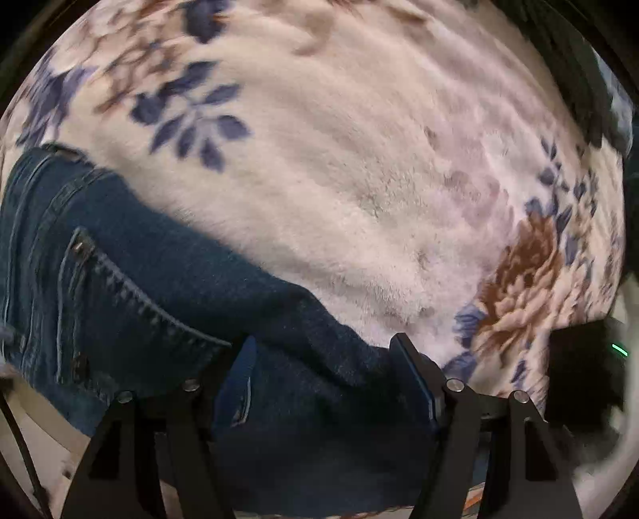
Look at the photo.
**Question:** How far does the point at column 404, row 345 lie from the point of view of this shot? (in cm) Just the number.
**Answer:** 10

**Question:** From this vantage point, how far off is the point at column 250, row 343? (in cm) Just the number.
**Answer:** 10

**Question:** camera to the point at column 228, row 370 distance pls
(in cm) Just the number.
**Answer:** 8

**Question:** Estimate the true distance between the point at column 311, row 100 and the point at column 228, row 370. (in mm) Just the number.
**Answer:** 129

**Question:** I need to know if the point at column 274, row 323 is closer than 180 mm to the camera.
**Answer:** yes

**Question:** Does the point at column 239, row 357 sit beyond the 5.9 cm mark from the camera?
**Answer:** yes

